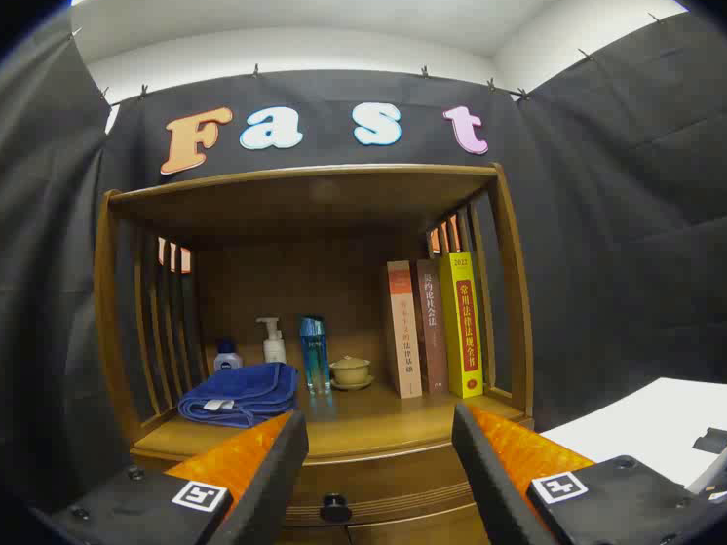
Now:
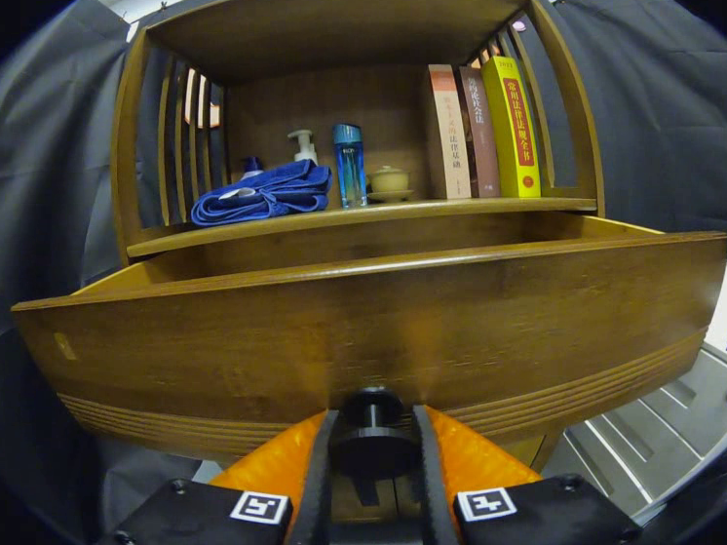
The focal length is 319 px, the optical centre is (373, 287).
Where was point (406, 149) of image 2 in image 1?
[366, 333]
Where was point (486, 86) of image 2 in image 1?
[441, 284]
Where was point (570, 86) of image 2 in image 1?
[517, 309]
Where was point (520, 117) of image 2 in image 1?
[469, 324]
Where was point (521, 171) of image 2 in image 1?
[466, 375]
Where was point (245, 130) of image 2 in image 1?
[215, 301]
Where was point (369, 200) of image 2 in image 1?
[333, 388]
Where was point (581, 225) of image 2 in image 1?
hidden
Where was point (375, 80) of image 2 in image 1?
[337, 257]
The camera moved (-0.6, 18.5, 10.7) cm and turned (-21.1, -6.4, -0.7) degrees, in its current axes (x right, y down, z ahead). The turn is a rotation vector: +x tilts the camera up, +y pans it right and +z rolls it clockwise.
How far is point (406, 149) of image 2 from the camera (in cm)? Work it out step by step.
Same point in image 1: (366, 333)
Lens distortion: too large to triangulate
Depth ≈ 63.4 cm
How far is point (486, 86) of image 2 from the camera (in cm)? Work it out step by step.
Same point in image 1: (441, 284)
Lens distortion: too large to triangulate
Depth ≈ 41.9 cm
